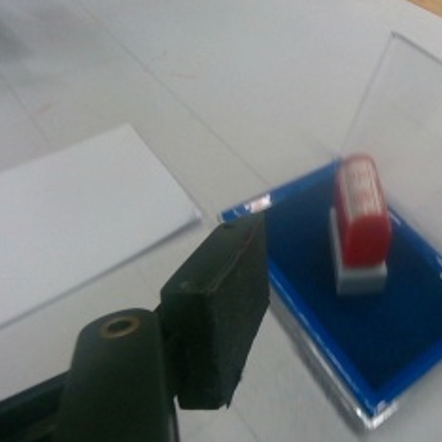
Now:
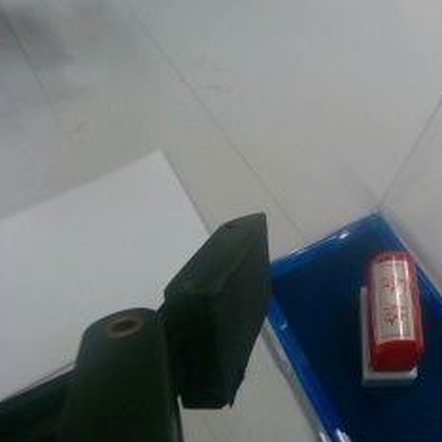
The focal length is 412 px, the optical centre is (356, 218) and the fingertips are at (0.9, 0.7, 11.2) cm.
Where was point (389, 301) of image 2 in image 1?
[357, 188]
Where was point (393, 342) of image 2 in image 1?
[363, 220]
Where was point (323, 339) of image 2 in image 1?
[299, 259]
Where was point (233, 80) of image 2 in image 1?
[195, 68]
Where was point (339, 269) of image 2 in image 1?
[307, 203]
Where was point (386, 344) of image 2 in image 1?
[356, 224]
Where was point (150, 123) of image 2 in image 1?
[116, 103]
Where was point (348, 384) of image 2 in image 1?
[326, 296]
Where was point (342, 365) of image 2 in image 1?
[317, 277]
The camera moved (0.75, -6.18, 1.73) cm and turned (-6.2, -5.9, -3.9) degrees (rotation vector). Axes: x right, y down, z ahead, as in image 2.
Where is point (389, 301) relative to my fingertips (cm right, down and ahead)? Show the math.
In image 1: (357, 188)
Lens distortion: small
Corrected for the turn = (357, 188) rotated by (6.2, 5.9, 3.9) degrees = (404, 144)
Disparity in y = 144 - 301 = -157 px
Pixels from centre = 144 - 218 = -74 px
Depth = (focal length * move down - pixels from centre * move ahead) / disparity = (412 * (-6.18) - (-74) * 1.73) / (-157) = (-2546.16 - (-128.02)) / (-157) = -2418.14 / (-157) = 15.4 cm
Right of the camera = (x - centre x) * depth / focal length = (389 - 356) * 15.4 / 412 = 1.2 cm
Down from the camera = (y - centre y) * depth / focal length = (301 - 218) * 15.4 / 412 = 3.1 cm
Offset = (right, down, depth) - fingertips = (1.2, 3.1, 15.4) - (0.9, 0.7, 11.2) = (0.3, 2.4, 4.2) cm
Between the fingers? no
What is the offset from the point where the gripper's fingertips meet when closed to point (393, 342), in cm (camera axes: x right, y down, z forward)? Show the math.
In image 1: (363, 220)
Lens distortion: small
Corrected for the turn = (363, 220) rotated by (6.2, 5.9, 3.9) degrees = (407, 177)
Disparity in y = 177 - 342 = -165 px
Pixels from centre = 177 - 218 = -41 px
Depth = (focal length * move down - pixels from centre * move ahead) / disparity = (412 * (-6.18) - (-41) * 1.73) / (-165) = (-2546.16 - (-70.93)) / (-165) = -2475.23 / (-165) = 15.0 cm
Right of the camera = (x - centre x) * depth / focal length = (393 - 356) * 15.0 / 412 = 1.3 cm
Down from the camera = (y - centre y) * depth / focal length = (342 - 218) * 15.0 / 412 = 4.5 cm
Offset = (right, down, depth) - fingertips = (1.3, 4.5, 15.0) - (0.9, 0.7, 11.2) = (0.4, 3.8, 3.8) cm
Between the fingers? no
